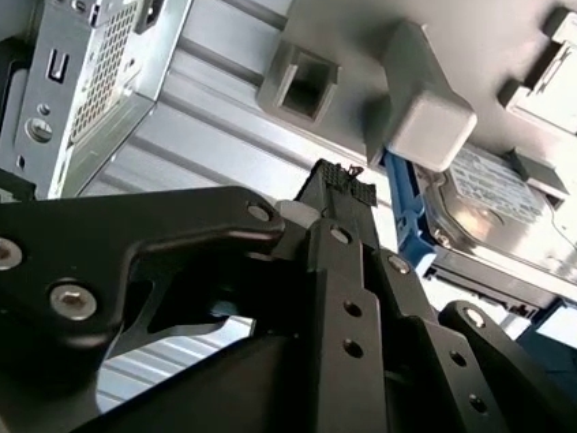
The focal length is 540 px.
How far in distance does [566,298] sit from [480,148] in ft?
0.48

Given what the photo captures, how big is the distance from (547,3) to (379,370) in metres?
0.31

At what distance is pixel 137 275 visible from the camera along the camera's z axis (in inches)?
3.52

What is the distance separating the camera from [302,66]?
331 millimetres

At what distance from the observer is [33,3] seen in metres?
0.19

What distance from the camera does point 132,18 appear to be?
0.28 m

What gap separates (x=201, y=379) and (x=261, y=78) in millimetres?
304

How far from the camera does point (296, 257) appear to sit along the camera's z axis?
115 millimetres

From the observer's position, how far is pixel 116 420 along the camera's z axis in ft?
0.21

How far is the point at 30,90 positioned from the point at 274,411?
16.1 centimetres

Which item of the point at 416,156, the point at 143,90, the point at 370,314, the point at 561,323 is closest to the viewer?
the point at 370,314

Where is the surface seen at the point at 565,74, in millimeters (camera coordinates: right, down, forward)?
(166, -85, 320)

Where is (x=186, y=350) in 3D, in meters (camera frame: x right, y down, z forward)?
(-0.093, 0.122, 0.490)

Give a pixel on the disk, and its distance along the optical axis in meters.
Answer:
(510, 219), 0.272 meters

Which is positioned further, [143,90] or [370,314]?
[143,90]

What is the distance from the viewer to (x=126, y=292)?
79 millimetres

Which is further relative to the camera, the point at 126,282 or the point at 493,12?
the point at 493,12

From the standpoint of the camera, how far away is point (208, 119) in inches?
14.76
